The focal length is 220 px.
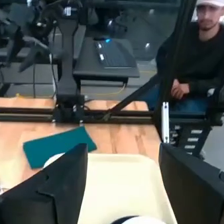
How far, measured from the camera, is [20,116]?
2.777ft

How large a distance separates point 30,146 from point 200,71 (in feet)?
4.21

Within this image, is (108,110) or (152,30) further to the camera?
(152,30)

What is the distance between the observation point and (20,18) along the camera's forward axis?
0.48 m

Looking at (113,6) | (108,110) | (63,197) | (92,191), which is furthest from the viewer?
(113,6)

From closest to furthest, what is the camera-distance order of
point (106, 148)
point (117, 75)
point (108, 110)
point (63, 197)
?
point (63, 197)
point (106, 148)
point (108, 110)
point (117, 75)

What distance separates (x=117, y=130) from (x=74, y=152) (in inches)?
30.04

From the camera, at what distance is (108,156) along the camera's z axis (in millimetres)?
704

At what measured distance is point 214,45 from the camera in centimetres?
147.6

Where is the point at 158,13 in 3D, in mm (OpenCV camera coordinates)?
(745, -1585, 3533)

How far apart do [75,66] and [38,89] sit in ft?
5.23

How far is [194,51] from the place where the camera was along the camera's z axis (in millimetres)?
1530

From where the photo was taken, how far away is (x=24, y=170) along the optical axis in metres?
0.65

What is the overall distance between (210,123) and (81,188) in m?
0.94

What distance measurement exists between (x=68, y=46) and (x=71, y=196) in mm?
709

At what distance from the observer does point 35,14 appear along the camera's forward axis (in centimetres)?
48.2

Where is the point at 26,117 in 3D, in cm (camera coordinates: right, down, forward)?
(-34.5, 2.3, 84.7)

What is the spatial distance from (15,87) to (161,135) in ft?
7.31

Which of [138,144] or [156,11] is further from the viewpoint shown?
[156,11]

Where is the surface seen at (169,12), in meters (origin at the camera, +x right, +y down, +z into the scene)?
(0.917, -1.599, 3.548)

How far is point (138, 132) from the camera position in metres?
0.86

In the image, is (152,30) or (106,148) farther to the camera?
(152,30)

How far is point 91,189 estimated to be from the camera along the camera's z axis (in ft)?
2.00
